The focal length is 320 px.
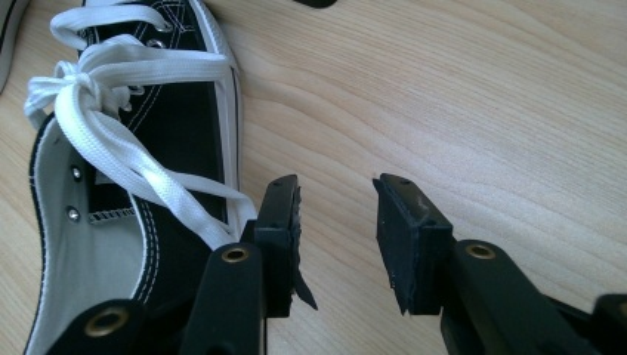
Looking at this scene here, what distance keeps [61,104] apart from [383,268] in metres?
0.15

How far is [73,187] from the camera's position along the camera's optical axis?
147mm

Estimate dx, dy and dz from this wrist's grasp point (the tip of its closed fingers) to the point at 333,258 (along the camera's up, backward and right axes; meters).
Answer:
(-0.035, -0.053, 0.002)

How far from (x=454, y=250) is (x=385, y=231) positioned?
1.18 inches

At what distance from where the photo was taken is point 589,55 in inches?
6.77

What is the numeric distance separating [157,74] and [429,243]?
0.403ft

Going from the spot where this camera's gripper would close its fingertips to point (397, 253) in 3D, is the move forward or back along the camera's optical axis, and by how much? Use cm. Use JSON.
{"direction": "back", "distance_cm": 2.4}

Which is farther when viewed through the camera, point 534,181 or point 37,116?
point 534,181

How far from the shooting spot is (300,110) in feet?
0.64

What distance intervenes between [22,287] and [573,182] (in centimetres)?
30.8

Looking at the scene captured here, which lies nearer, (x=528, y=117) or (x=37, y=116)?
(x=37, y=116)

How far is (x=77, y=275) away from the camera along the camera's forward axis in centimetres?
13.6

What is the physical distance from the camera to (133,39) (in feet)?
0.52

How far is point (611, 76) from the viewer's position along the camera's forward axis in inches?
6.56

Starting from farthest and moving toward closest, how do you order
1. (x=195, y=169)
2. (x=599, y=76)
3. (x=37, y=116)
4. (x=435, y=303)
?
(x=599, y=76) > (x=195, y=169) > (x=37, y=116) > (x=435, y=303)

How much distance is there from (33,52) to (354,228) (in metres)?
0.29

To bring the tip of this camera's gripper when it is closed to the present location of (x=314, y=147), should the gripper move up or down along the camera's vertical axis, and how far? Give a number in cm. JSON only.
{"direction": "up", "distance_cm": 2.4}

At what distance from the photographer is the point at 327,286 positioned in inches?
6.36

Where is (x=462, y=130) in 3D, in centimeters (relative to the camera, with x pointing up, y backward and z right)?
(2.5, -17.3, 8.0)

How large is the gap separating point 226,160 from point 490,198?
13.3cm

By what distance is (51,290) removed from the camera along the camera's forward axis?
0.12 metres

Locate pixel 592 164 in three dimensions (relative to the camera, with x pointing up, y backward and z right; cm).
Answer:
(0.6, -15.6, 13.6)

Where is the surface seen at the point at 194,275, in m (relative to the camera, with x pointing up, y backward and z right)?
(-0.038, -0.123, -0.045)

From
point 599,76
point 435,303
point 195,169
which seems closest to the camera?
point 435,303

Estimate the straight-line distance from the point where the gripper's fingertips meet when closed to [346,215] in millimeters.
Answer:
60

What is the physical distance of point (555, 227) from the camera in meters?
0.15

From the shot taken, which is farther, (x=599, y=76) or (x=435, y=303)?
(x=599, y=76)
